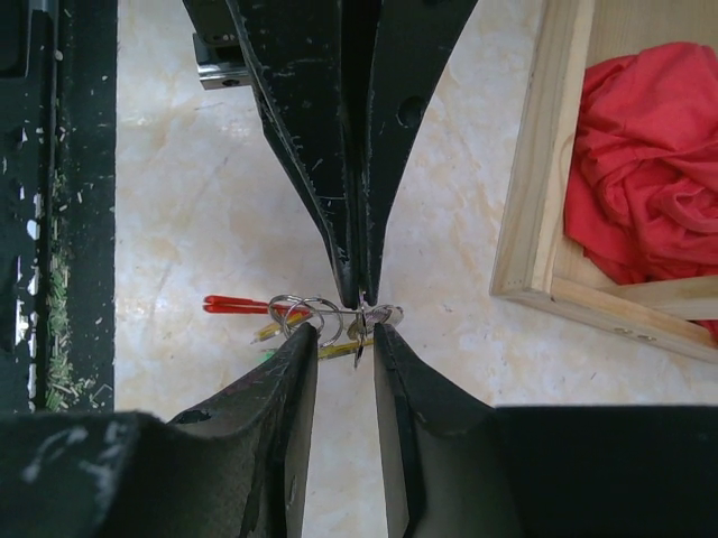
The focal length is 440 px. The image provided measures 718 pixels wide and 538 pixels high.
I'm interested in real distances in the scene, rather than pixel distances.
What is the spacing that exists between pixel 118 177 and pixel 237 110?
93 mm

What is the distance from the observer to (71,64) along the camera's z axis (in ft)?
0.985

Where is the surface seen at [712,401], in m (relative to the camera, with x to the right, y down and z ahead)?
(0.322, 0.118, 0.395)

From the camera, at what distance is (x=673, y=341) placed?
33.7 cm

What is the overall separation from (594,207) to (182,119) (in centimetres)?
31.9

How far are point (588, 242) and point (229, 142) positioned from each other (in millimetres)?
289

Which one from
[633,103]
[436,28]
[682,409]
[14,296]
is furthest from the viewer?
[633,103]

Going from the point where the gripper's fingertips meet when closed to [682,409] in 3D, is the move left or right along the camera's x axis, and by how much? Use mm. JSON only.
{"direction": "right", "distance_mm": 30}

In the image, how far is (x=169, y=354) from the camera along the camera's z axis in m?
0.280

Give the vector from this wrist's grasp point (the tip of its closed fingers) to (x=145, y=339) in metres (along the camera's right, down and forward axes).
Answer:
(-0.132, 0.022, 0.128)

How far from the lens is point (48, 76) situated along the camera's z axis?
0.288 meters

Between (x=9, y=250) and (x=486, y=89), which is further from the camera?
(x=486, y=89)

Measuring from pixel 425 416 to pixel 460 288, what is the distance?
0.914ft

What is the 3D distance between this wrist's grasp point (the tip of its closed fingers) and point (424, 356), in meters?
0.190

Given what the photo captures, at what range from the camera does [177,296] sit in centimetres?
28.6

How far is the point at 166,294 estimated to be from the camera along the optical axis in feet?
0.933

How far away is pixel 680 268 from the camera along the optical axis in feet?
1.116

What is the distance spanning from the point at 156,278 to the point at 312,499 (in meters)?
0.178

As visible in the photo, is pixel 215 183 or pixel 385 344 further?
pixel 215 183

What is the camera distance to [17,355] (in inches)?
10.07

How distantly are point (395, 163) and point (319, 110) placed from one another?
29 millimetres

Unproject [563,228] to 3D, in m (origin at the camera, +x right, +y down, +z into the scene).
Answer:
(0.172, -0.037, 0.367)

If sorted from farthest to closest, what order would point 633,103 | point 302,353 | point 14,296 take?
point 633,103 → point 14,296 → point 302,353

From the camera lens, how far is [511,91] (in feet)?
1.248

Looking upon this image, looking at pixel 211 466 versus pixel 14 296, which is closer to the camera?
pixel 211 466

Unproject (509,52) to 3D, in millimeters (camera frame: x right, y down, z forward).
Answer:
(134, -196, 386)

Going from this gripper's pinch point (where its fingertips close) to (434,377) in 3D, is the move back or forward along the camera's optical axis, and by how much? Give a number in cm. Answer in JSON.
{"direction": "back", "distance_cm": 5.3}
